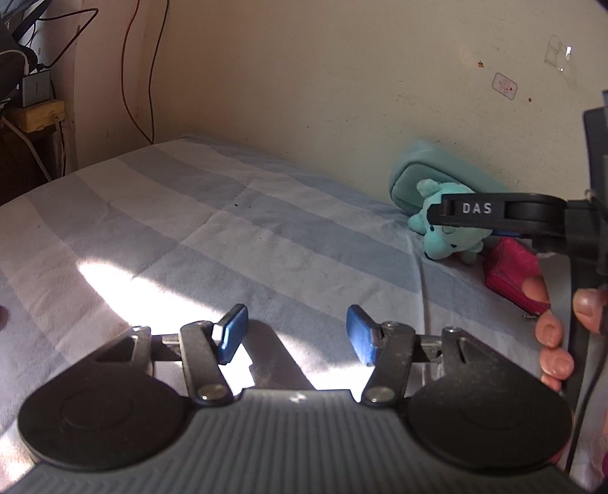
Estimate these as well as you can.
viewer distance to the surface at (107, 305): 5.3 inches
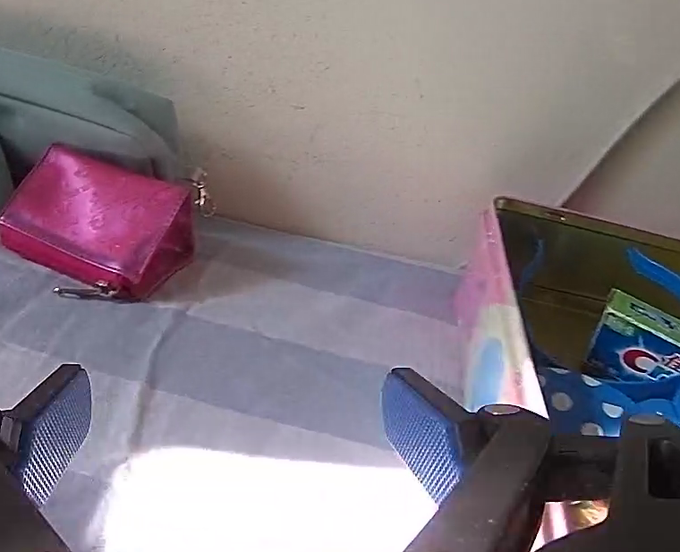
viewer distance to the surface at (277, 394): 11.5 inches
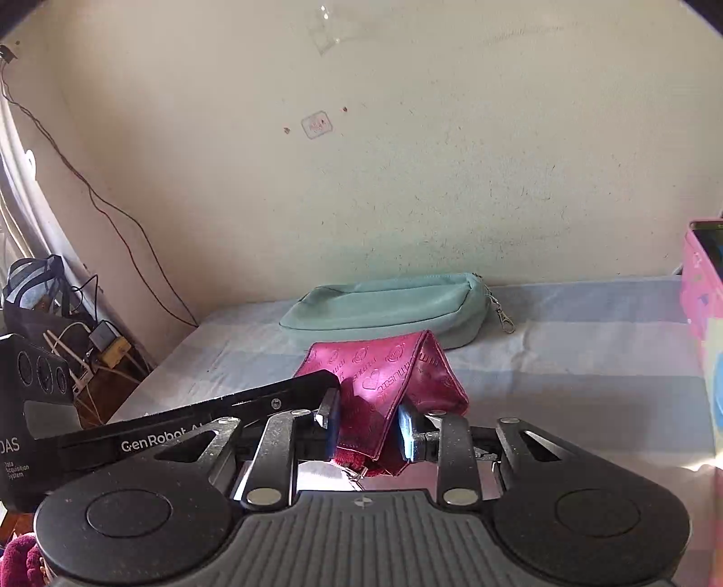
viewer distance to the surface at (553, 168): 8.5 inches
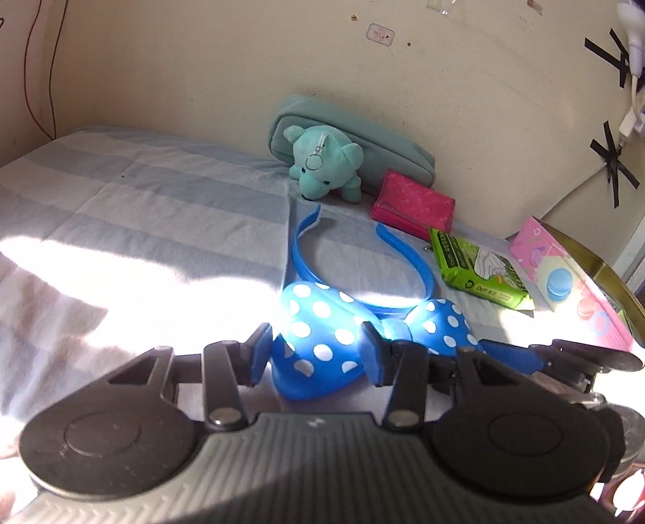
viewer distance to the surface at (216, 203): 9.9 inches
